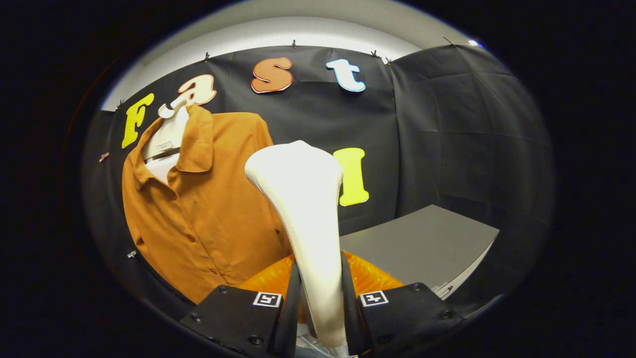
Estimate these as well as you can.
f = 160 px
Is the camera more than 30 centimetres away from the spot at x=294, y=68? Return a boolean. True
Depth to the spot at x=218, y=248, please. 23.2 centimetres.
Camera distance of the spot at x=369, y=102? 76.8 centimetres.
